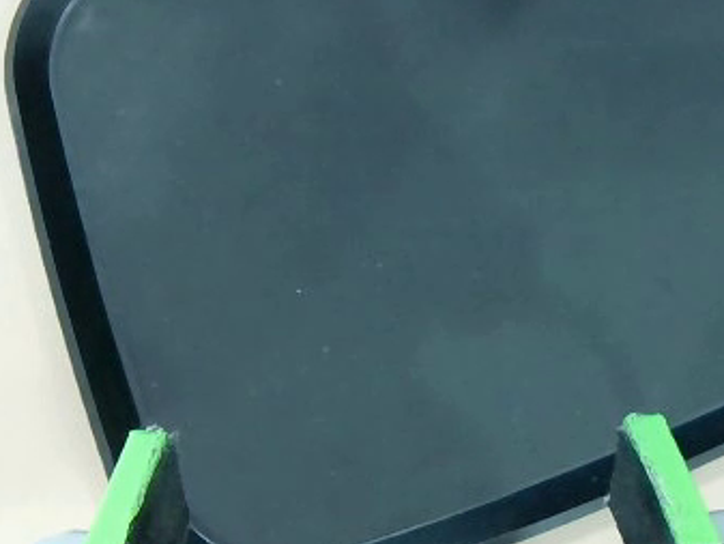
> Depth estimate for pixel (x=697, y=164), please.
10.7 inches
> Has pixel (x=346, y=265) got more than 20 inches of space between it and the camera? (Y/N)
N
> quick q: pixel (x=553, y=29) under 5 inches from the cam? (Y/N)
N
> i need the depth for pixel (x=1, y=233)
10.8 inches
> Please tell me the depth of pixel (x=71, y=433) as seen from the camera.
10.5 inches
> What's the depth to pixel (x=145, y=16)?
11.0 inches
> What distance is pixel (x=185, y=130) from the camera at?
10.8 inches
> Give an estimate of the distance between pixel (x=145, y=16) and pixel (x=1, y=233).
3.9 inches
